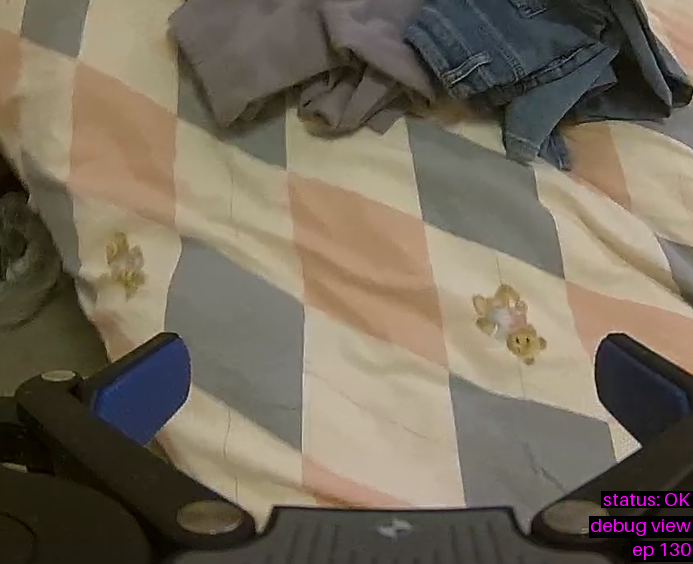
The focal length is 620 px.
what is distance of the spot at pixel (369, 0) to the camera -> 55.4 cm.
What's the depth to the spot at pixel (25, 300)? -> 111.9 cm.
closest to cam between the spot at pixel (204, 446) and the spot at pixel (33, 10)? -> The spot at pixel (204, 446).
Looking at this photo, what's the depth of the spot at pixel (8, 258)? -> 114.3 cm.
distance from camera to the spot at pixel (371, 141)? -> 59.8 cm.
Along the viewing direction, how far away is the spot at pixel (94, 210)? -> 59.6 cm.
